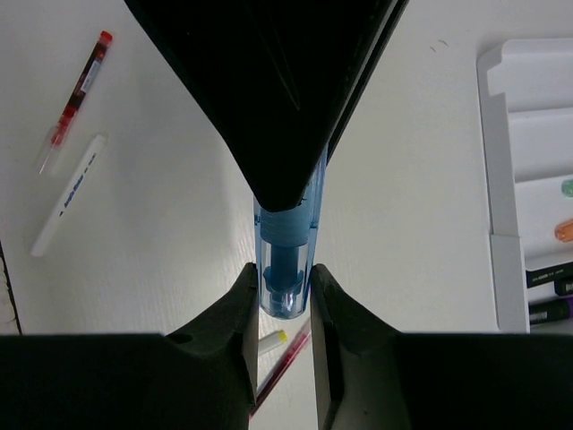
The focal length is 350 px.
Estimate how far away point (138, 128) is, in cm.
33.2
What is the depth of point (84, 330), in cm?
32.8
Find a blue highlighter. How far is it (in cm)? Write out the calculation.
Position in the image: (285, 235)
Endpoints: (255, 228), (316, 235)
Size in the image = sqrt((316 - 255)^2 + (235 - 228)^2) = 61 px
Actual size: about 2.4 cm
Distance = focal length * actual size / size in the image = 350 * 2.4 / 61 = 13.8 cm
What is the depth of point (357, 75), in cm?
8.5
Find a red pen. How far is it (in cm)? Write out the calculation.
Position in the image: (56, 134)
Endpoints: (39, 171), (106, 32)
Size in the image = sqrt((106 - 39)^2 + (171 - 32)^2) = 154 px
Actual size: about 14.0 cm
Distance = focal length * actual size / size in the image = 350 * 14.0 / 154 = 31.8 cm
